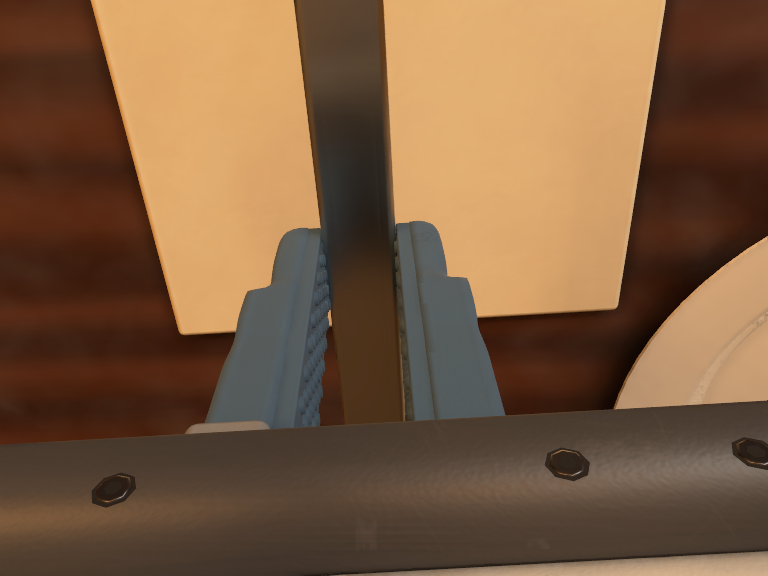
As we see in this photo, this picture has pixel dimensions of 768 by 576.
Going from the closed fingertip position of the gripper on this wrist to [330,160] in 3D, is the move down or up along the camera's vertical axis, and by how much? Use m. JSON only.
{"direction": "up", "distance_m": 0.021}

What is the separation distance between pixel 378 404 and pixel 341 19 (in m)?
0.101

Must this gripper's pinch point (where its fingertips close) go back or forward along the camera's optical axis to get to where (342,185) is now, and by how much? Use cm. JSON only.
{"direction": "back", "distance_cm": 1.8}

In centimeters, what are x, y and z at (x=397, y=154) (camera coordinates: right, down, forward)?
(0.6, -5.7, 27.2)

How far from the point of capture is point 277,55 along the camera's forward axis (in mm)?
251

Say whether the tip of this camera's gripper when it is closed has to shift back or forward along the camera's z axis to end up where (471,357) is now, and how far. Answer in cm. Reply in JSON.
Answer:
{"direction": "back", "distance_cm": 5.5}

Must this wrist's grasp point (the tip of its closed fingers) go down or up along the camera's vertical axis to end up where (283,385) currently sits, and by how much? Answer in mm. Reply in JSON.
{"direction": "down", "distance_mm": 24}

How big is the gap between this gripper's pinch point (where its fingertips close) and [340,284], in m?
0.010

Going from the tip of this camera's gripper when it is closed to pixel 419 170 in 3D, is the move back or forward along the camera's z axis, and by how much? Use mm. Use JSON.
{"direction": "forward", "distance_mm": 113}

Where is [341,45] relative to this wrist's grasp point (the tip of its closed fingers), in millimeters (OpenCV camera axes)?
(-3, -42, -33)

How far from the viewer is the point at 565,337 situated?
0.333 meters

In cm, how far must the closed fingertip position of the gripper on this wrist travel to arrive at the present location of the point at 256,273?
14.7

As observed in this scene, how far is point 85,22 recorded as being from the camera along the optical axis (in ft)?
0.821

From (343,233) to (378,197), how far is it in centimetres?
1.2

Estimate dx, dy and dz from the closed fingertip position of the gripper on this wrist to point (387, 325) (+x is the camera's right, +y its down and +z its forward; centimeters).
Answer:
(0.7, 1.7, 0.2)

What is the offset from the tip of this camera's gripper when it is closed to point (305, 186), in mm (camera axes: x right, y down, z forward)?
(-29, -37, 115)

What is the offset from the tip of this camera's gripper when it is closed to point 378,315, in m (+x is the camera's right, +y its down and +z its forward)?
(0.004, 0.014, 0.000)

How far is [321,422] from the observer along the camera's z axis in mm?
359

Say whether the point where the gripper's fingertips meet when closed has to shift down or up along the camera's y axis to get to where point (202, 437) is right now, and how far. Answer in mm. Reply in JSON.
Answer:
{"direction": "down", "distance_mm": 26}
